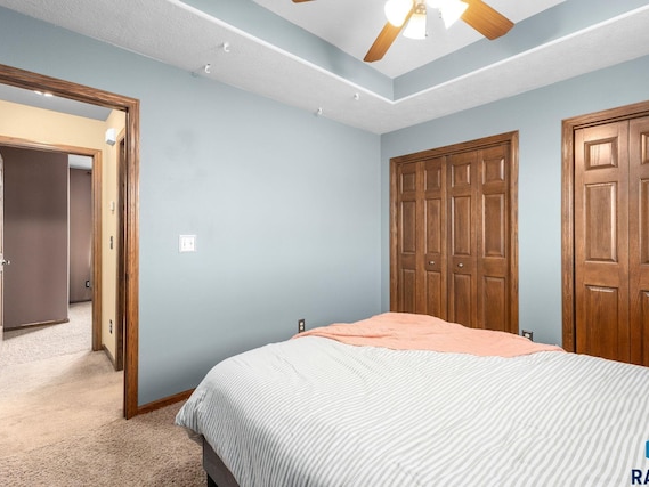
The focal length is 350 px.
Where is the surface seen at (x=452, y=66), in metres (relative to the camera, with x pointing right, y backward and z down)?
(1.02, -2.83, -1.41)

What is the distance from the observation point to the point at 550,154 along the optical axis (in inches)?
113

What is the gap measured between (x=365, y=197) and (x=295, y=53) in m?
1.82

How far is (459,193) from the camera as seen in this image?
347cm

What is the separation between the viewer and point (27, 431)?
212cm

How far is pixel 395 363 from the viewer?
1.59m

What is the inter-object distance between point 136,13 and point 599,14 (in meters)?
2.65

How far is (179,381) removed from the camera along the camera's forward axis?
2.54 m

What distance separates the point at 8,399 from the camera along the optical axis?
2.52m

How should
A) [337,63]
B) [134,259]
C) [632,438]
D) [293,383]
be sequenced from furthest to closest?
1. [337,63]
2. [134,259]
3. [293,383]
4. [632,438]

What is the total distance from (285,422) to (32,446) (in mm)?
1867

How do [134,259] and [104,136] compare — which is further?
[104,136]

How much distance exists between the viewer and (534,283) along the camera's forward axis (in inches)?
117

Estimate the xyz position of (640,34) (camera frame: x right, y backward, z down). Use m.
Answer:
(1.90, -2.16, -1.26)

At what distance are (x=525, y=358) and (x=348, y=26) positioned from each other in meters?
2.37

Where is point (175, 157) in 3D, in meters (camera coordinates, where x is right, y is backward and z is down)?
(-1.07, -2.49, -0.61)

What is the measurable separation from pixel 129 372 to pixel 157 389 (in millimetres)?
256

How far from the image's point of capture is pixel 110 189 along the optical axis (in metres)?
3.46

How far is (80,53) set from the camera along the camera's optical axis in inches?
82.6

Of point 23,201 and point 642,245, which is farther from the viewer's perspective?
point 23,201

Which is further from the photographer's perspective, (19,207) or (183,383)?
(19,207)

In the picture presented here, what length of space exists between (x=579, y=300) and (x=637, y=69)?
1678 mm

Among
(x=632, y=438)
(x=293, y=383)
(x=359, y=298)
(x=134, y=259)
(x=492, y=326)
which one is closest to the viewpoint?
(x=632, y=438)
